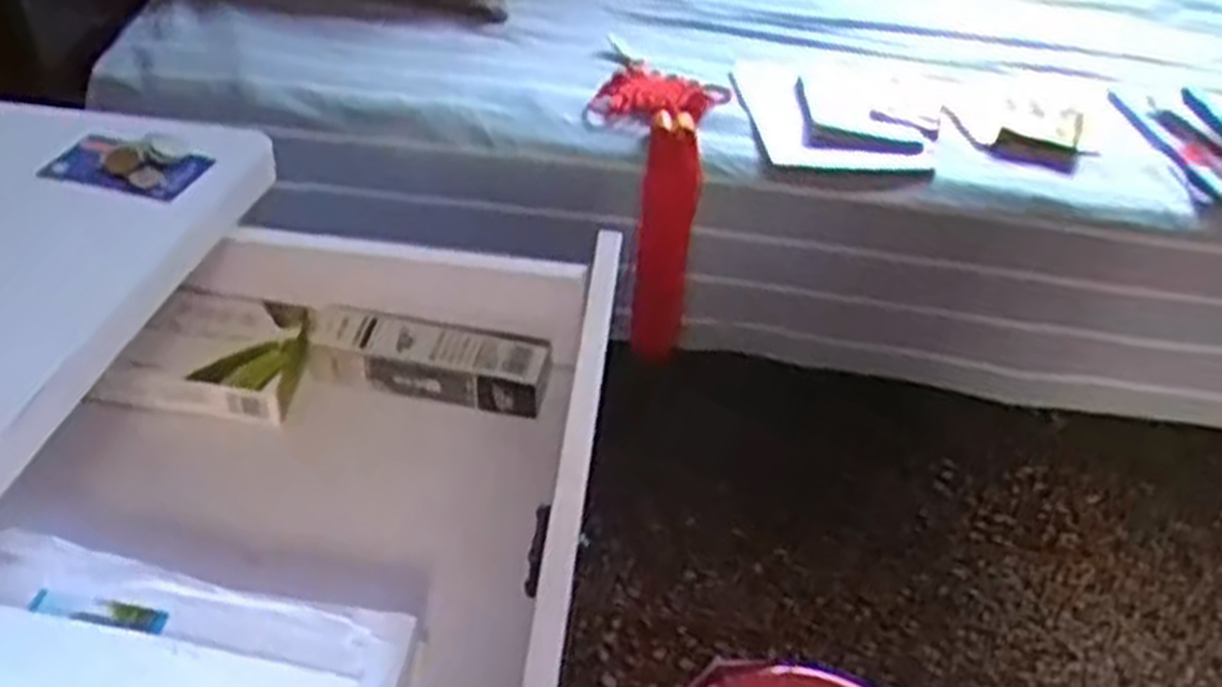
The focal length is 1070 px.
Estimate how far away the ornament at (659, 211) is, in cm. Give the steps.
Opposite edges: (694, 79), (638, 353)
Actual size ≈ 34.4 cm
Size in the image = sqrt((694 - 638)^2 + (353 - 79)^2) = 280 px
Distance from the camera = focal length * actual size / size in the image = 1070 * 34.4 / 280 = 131.5 cm
